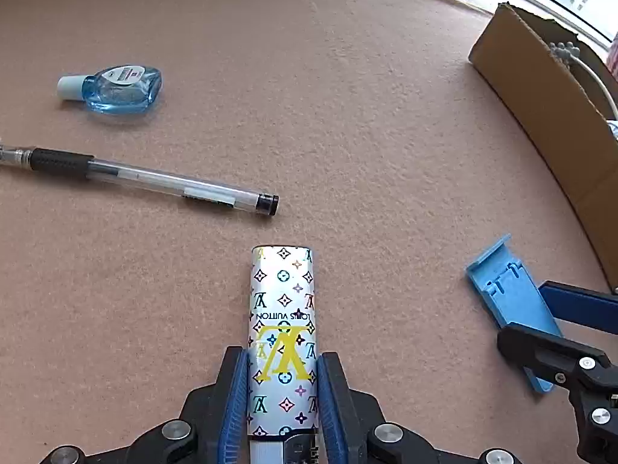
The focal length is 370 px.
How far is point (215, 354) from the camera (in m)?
0.125
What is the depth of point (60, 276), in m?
0.124
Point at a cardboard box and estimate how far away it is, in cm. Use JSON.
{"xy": [559, 113], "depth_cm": 18.5}
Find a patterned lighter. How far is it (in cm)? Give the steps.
Location: (281, 418)
Edge pixels: (249, 362), (315, 362)
Apparent size = 315 - 249 = 66 px
True size: about 2.1 cm
Depth = focal length * true size / apparent size = 370 * 2.1 / 66 = 11.8 cm
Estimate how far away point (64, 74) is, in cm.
16.5
